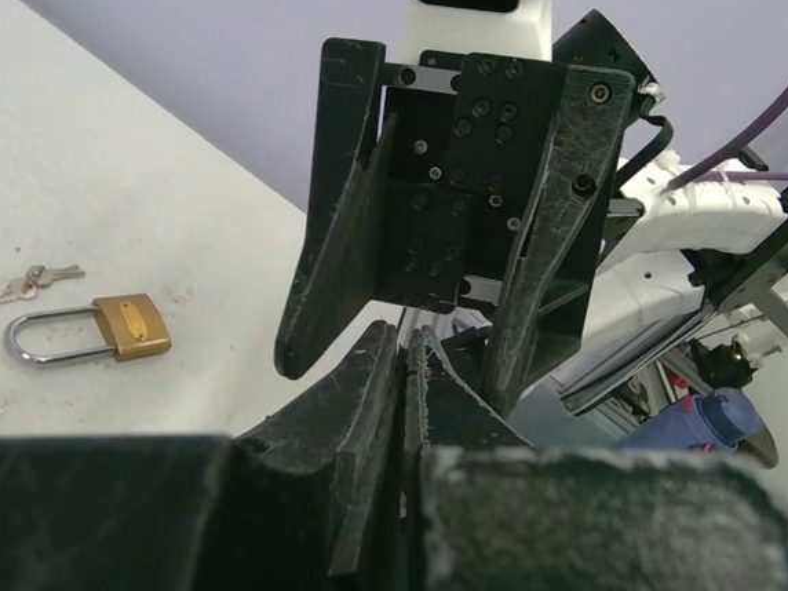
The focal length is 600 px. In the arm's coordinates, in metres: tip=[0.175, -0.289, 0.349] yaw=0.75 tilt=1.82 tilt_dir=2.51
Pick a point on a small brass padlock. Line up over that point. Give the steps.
Small brass padlock: at (126, 314)
Spot straight below the gripper: below the picture
Error right in the picture ≈ -0.070 m
Error up in the picture ≈ 0.270 m
Picture right, in the arm's axes = (cos(yaw), sin(yaw)) = (cos(0.75), sin(0.75)) = (0.732, 0.682)
Picture up, in the arm's axes = (-sin(yaw), cos(yaw)) = (-0.682, 0.732)
Move = error right * picture right + error up * picture up = -0.070 * (0.732, 0.682) + 0.270 * (-0.682, 0.732) = (-0.235, 0.150) m
Goal = tip + move = (0.175, -0.289) + (-0.235, 0.150) = (-0.060, -0.139) m
Distance to move = sqrt((-0.235)^2 + 0.150^2) = 0.279 m
Lined up before the move (within 0.02 m)? 0.279 >= 0.02, so no
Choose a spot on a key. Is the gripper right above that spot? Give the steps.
Key: at (21, 288)
Spot straight below the gripper: below the picture
Error right in the picture ≈ -0.145 m
Error up in the picture ≈ 0.259 m
Picture right, in the arm's axes = (cos(yaw), sin(yaw)) = (cos(0.75), sin(0.75)) = (0.732, 0.682)
Picture up, in the arm's axes = (-sin(yaw), cos(yaw)) = (-0.682, 0.732)
Move = error right * picture right + error up * picture up = -0.145 * (0.732, 0.682) + 0.259 * (-0.682, 0.732) = (-0.283, 0.091) m
Goal = tip + move = (0.175, -0.289) + (-0.283, 0.091) = (-0.108, -0.198) m
Distance to move = sqrt((-0.283)^2 + 0.091^2) = 0.297 m
Lined up (within 0.02 m)? 0.297 >= 0.02, so no
